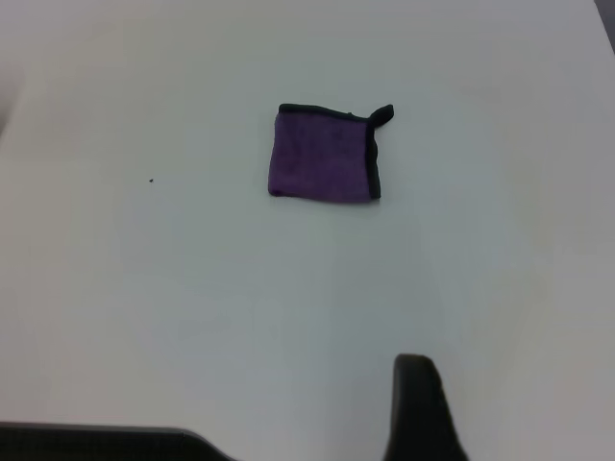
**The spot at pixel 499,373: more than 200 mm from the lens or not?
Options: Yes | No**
Yes

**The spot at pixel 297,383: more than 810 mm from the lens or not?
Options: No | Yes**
No

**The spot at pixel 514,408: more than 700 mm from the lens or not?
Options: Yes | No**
No

